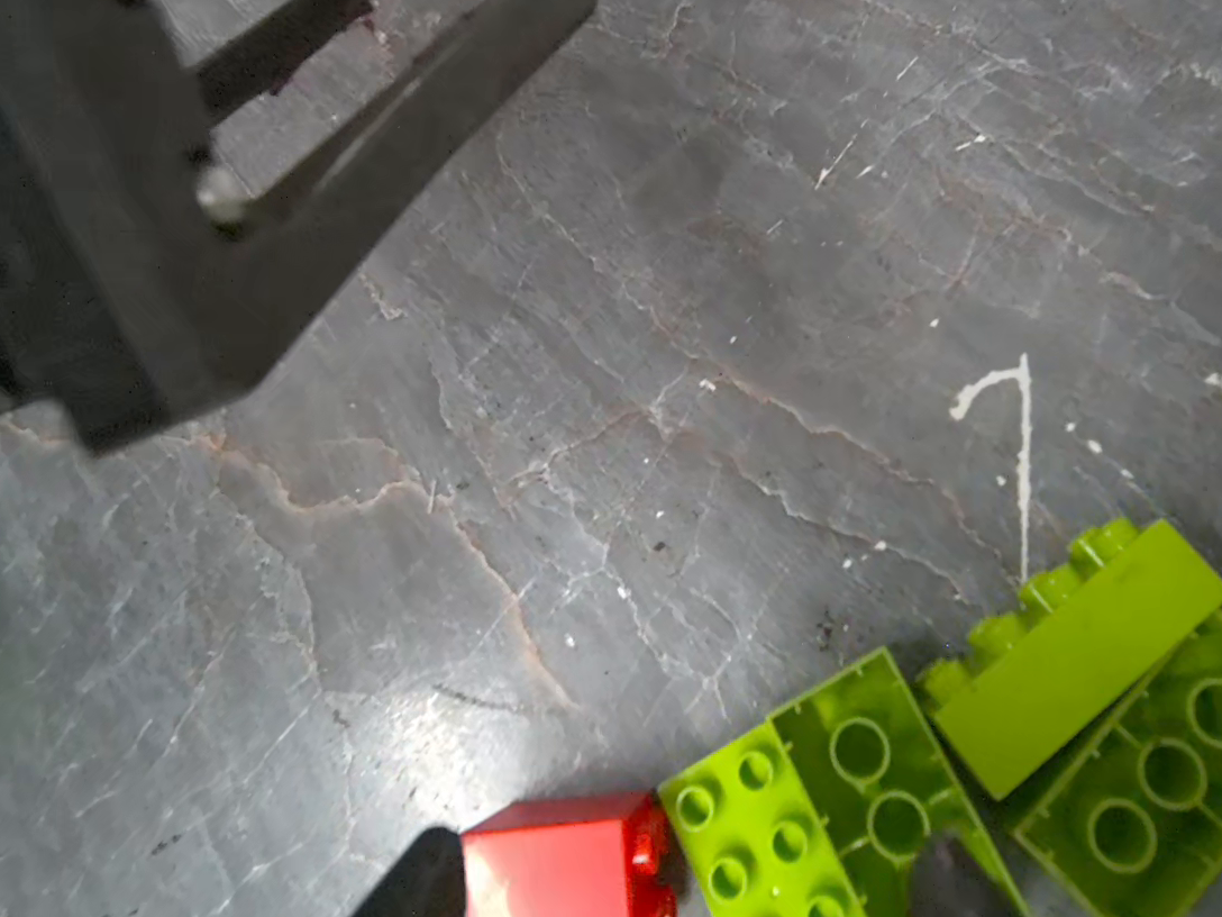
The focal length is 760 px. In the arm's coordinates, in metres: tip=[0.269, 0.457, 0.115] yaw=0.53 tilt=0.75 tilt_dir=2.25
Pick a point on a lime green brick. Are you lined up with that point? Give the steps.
Lime green brick: pixel (754, 837)
Where the gripper would land if it went straight down: (736, 765)
Offset right in the image: about 0.004 m
Offset up in the image: about -0.015 m
Image right, in the arm's axes = (cos(yaw), sin(yaw)) = (cos(0.53), sin(0.53)) = (0.863, 0.506)
Image up, in the arm's axes = (-sin(yaw), cos(yaw)) = (-0.506, 0.863)
Move = offset right * image right + offset up * image up = 0.004 * (0.863, 0.506) + (-0.015) * (-0.506, 0.863) = (0.011, -0.011) m
New position = tip + move = (0.269, 0.457) + (0.011, -0.011) = (0.280, 0.446) m
Length of the move = sqrt(0.011^2 + (-0.011)^2) = 0.016 m
Lined up (within 0.02 m)? 0.016 < 0.02, so yes
